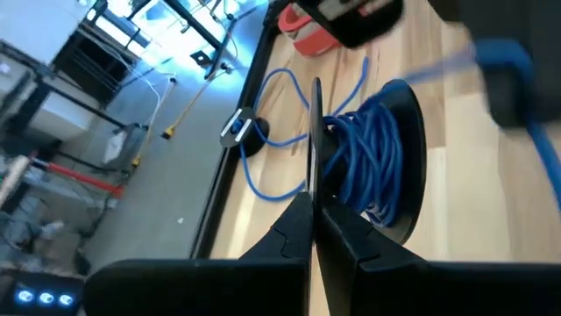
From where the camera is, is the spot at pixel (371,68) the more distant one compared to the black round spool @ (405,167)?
Yep.
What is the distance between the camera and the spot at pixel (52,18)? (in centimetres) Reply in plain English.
Measured from the camera, the spot at pixel (52,18) is 336.8 cm away.
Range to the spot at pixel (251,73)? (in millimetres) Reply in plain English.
From the viewpoint of this photo, the spot at pixel (251,73) is 495 mm away.
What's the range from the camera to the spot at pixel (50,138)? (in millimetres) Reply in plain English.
Seen from the camera, the spot at pixel (50,138) lies at a depth of 3612 mm.
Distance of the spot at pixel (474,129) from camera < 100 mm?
Nope.
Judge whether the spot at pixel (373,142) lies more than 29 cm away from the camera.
Nope.
